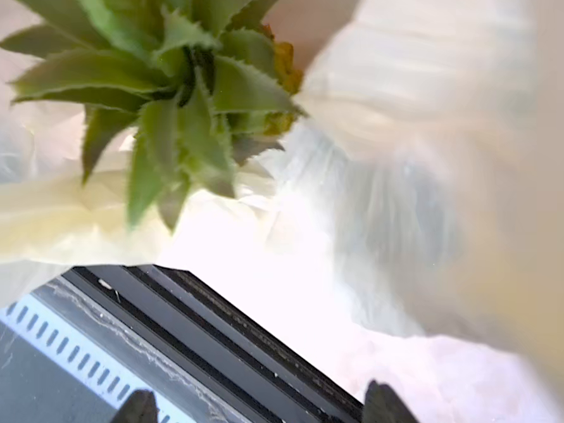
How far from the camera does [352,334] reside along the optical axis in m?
0.366

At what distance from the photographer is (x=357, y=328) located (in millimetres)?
364

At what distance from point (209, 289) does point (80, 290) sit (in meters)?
0.113

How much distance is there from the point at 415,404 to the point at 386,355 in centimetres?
4.9

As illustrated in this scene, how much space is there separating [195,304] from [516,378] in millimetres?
270

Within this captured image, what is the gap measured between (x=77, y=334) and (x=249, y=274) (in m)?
0.163

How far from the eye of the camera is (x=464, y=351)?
36.7 centimetres

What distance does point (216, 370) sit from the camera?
1.246ft

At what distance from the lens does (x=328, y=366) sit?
0.375 meters

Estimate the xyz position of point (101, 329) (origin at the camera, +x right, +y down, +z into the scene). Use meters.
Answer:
(-0.159, 0.094, 0.373)

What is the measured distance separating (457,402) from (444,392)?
0.046 ft

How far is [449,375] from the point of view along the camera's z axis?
1.224 ft

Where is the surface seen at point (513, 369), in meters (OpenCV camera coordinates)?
(0.187, 0.118, 0.370)

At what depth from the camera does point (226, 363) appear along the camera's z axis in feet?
1.235

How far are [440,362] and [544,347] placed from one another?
0.266 ft

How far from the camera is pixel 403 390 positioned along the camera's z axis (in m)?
0.379

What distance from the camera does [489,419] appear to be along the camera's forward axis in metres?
0.382

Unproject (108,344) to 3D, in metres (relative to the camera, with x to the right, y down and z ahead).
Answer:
(-0.153, 0.107, 0.376)
